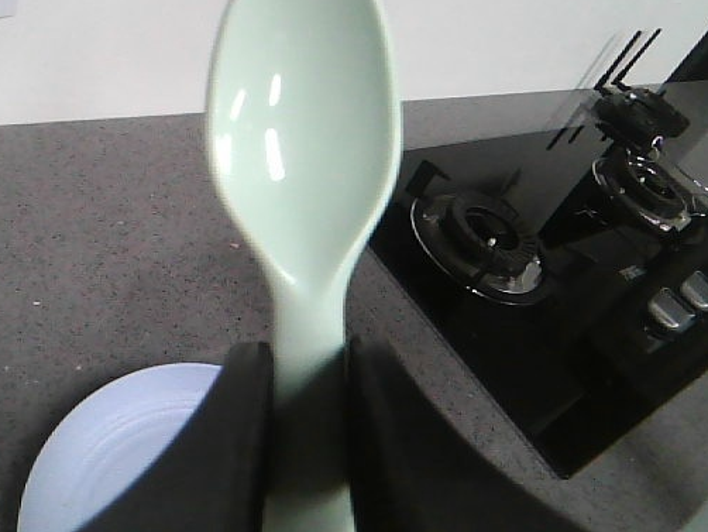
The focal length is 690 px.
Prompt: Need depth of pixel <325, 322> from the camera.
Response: 4 inches

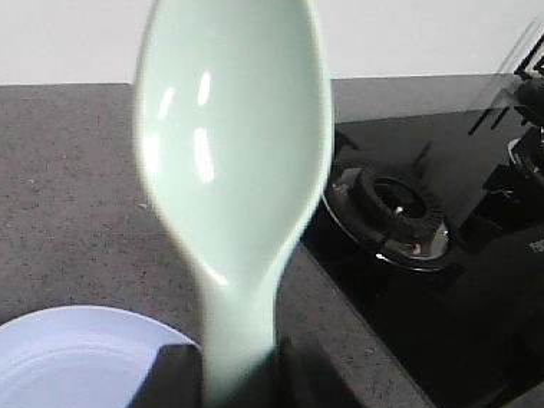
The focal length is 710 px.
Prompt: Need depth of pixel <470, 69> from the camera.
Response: 51 inches

